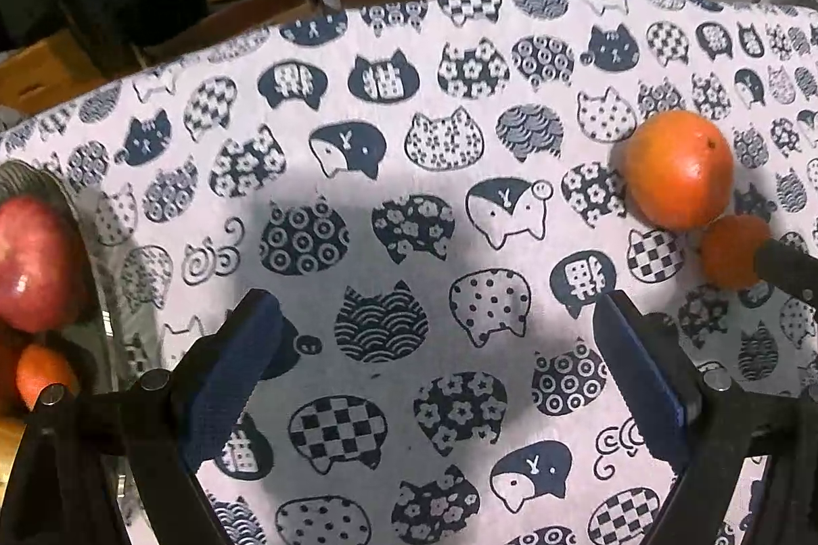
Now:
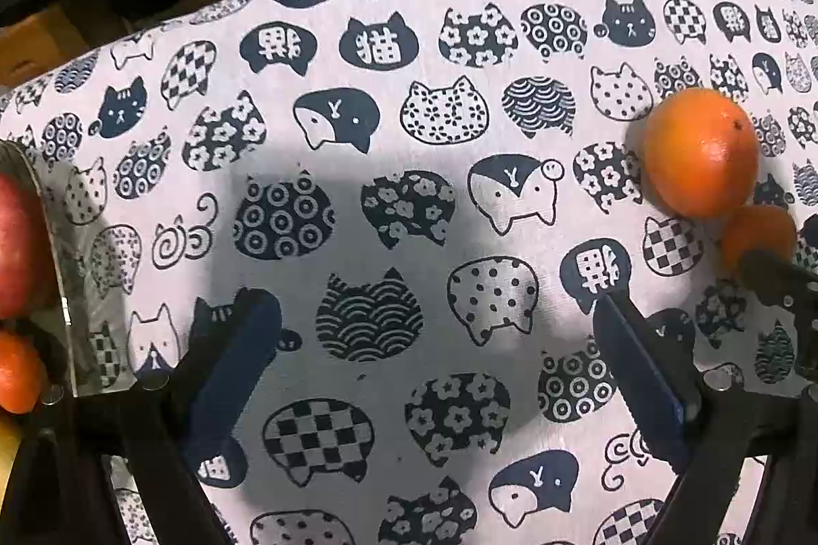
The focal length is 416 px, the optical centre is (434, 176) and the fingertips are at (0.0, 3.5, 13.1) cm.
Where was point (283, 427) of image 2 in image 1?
[307, 422]
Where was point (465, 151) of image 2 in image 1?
[463, 175]
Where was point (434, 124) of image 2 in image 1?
[435, 151]
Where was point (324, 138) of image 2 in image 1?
[337, 167]
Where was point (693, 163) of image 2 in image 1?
[670, 180]
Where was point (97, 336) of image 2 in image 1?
[129, 347]
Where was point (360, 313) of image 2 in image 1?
[373, 320]
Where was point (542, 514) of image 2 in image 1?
[540, 500]
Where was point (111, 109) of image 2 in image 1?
[137, 139]
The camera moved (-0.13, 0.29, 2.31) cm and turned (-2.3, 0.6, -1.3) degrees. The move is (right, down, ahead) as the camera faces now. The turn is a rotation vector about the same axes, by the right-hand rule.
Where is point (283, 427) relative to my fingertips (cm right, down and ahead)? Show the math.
Same point in image 1: (307, 422)
Lens distortion: too large to triangulate
Depth by eye: about 12.3 cm
Right of the camera: about -5.4 cm
Down from the camera: about 9.0 cm
Offset = (right, down, depth) - fingertips = (-5.4, 9.0, 12.3) - (0.0, 3.5, 13.1) = (-5.4, 5.5, -0.8) cm
Between the fingers? no
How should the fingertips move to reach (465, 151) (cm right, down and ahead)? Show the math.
Same point in image 1: (463, 175)
Lens distortion: small
With the camera's turn undone = (463, 175) rotated by (2.3, -0.6, 1.3) degrees = (459, 159)
Shift in y = 159 - 151 = 8 px, too small to triangulate
Depth by eye: about 18.6 cm
Right of the camera = (x - centre x) * depth / focal length = (465 - 434) * 18.6 / 416 = 1.4 cm
Down from the camera = (y - centre y) * depth / focal length = (151 - 176) * 18.6 / 416 = -1.1 cm
Offset = (right, down, depth) - fingertips = (1.4, -1.1, 18.6) - (0.0, 3.5, 13.1) = (1.4, -4.6, 5.5) cm
Between the fingers? no
